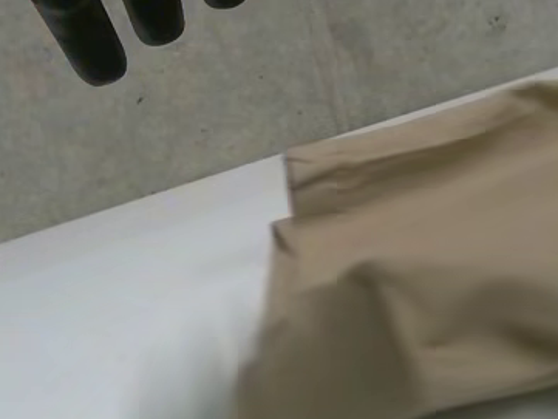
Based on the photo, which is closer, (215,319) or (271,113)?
(215,319)

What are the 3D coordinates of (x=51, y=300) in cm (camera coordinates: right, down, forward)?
(-18.1, 7.3, 50.4)

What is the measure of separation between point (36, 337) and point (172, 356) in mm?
129

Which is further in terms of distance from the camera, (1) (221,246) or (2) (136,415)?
(1) (221,246)

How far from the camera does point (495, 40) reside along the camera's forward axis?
709 mm

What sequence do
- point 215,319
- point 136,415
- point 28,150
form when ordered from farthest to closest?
1. point 28,150
2. point 215,319
3. point 136,415

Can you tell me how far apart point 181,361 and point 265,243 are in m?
0.143

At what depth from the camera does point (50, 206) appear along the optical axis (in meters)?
0.666

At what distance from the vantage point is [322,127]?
0.696m

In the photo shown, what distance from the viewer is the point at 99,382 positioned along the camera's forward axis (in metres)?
0.381

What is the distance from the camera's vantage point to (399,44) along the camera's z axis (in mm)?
689

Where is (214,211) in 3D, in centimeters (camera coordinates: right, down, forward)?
(-6.1, 0.2, 59.1)

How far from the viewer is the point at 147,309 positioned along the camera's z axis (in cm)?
44.8

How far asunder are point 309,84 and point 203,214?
0.664ft

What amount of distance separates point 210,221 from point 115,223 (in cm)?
11.8

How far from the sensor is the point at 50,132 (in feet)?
2.124

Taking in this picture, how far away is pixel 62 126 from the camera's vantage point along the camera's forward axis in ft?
2.125

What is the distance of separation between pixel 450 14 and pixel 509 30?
0.080 m

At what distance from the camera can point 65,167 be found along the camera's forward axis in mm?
659

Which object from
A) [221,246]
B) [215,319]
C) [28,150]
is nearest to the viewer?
[215,319]

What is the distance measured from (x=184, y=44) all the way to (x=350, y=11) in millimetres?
184

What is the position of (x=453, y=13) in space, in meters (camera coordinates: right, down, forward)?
(0.203, -0.229, 0.691)

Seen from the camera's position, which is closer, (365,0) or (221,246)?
(221,246)
